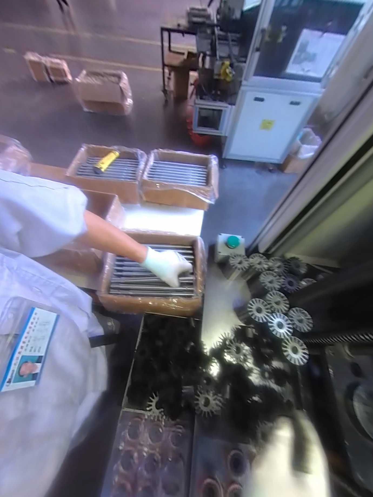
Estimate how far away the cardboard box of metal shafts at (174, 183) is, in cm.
78.5
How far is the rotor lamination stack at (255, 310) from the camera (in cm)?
45.6
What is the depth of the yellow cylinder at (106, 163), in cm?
74.9
